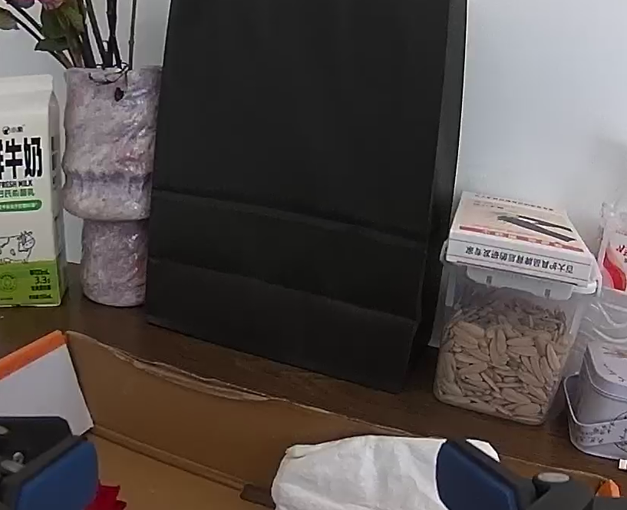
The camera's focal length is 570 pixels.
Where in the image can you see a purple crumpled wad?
There isn't a purple crumpled wad in this view.
